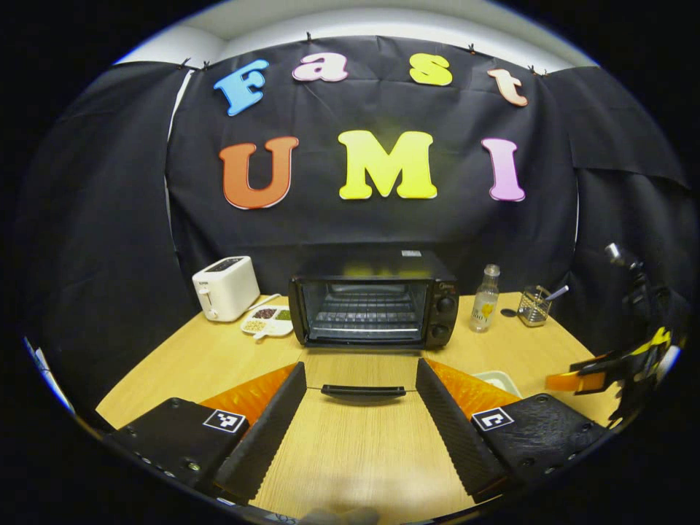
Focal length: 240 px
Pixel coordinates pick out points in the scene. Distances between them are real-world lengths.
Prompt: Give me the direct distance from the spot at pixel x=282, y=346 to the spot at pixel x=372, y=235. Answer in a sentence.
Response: It's about 46 cm.

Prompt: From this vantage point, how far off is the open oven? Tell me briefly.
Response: Approximately 58 cm.

